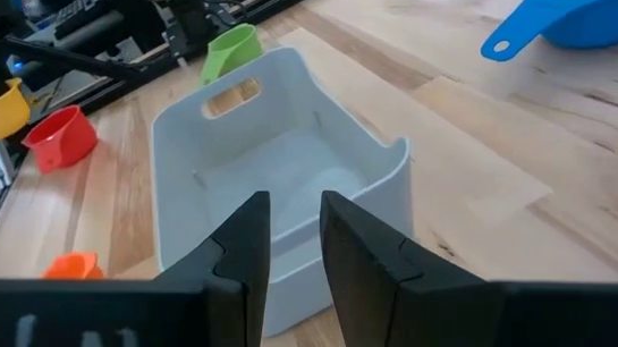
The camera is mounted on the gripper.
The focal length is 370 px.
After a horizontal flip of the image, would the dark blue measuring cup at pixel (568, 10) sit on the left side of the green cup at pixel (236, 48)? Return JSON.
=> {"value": "yes"}
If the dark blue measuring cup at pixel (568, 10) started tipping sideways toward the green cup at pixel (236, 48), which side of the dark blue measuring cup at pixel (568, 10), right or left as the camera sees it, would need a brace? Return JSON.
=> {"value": "left"}
